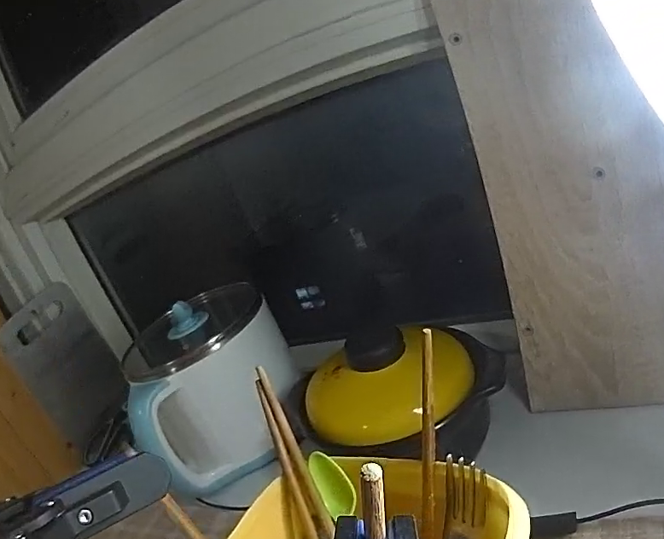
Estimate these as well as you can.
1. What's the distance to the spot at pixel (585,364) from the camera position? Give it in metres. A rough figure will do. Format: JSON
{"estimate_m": 0.40}
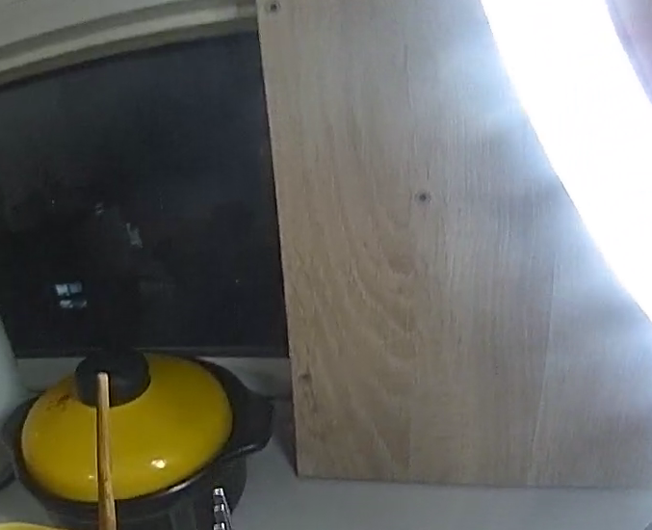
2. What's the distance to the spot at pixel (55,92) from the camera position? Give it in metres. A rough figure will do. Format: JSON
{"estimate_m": 0.46}
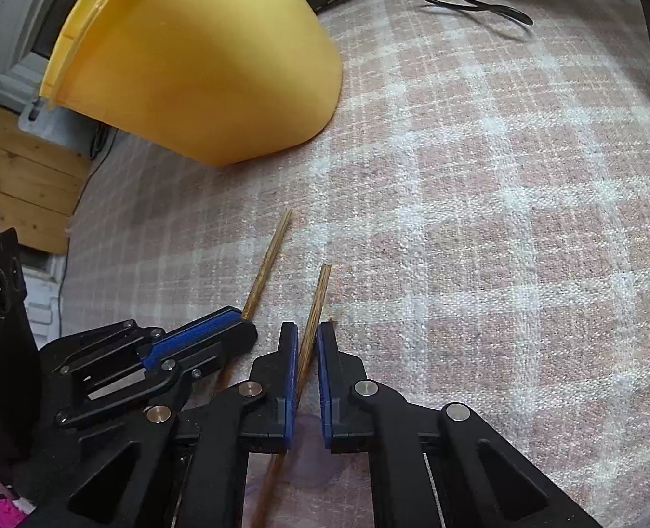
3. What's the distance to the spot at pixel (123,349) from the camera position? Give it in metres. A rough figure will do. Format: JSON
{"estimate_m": 0.13}
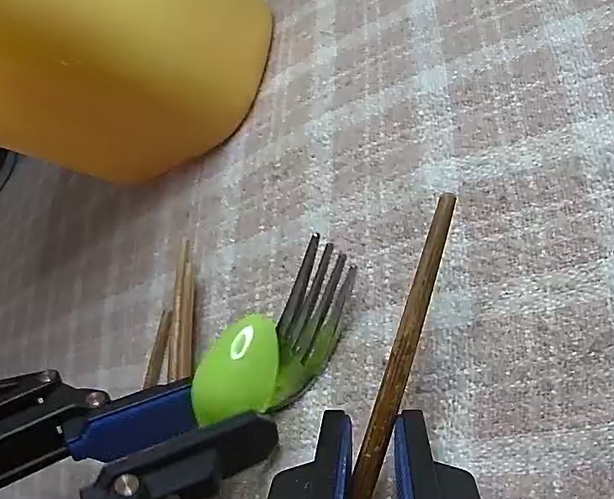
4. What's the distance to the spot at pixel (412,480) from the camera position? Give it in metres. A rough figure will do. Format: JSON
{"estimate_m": 0.09}
